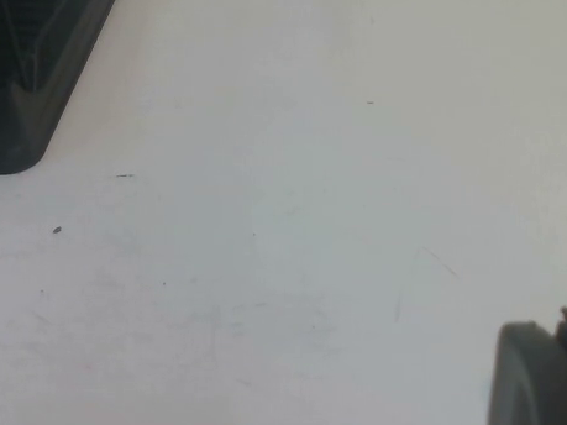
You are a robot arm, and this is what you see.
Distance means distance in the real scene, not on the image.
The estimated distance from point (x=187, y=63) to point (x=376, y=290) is 20.8 cm.
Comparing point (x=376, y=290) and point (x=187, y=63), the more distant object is point (x=187, y=63).
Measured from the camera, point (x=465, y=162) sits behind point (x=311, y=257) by 5.1 cm.
